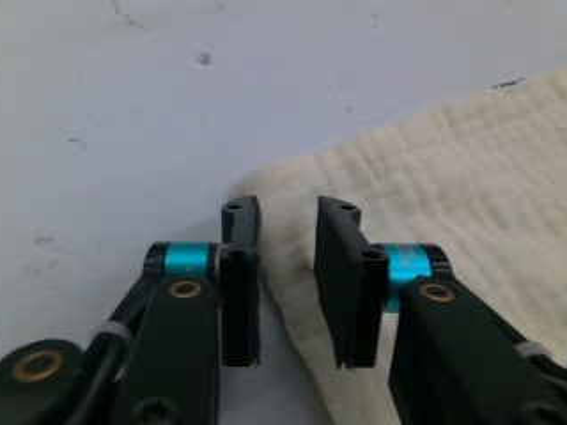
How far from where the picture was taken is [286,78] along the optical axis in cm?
15.1

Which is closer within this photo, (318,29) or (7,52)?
(7,52)

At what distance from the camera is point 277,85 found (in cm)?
14.8

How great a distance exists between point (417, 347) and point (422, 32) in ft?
0.527

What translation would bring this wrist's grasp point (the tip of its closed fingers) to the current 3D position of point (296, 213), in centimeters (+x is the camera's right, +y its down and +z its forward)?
(0.4, -0.7, 0.8)

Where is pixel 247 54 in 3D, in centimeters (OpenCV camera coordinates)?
(-1.5, -6.4, 15.4)

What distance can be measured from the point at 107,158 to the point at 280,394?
0.287 ft

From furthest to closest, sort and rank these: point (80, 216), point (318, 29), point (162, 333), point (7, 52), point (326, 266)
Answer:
point (318, 29), point (7, 52), point (80, 216), point (326, 266), point (162, 333)

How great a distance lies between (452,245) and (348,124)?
0.055m

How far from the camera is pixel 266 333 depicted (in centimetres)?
10.3

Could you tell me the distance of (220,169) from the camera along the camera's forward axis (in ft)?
0.411

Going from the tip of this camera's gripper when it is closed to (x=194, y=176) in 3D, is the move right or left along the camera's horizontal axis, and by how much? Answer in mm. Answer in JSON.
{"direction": "left", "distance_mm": 28}

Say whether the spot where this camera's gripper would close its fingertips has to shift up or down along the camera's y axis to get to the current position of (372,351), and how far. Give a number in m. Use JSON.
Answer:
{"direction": "down", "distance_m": 0.019}

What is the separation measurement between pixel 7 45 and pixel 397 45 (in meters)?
0.158

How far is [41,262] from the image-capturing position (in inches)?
3.95

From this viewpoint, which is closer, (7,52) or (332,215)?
(332,215)

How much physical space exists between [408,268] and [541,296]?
73 mm

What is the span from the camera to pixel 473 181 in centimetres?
14.2

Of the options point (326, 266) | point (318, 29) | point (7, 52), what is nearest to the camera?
point (326, 266)

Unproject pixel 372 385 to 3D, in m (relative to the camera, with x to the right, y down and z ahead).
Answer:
(0.023, 0.044, 0.100)

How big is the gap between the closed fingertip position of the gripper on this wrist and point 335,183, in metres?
0.030

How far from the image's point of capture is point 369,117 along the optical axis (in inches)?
5.83

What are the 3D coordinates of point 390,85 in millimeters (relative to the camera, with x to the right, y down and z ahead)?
(43, -51, 159)

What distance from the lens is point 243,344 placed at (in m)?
0.075

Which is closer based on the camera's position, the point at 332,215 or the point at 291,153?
the point at 332,215

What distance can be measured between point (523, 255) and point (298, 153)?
0.262 feet

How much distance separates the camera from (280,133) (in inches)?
5.39
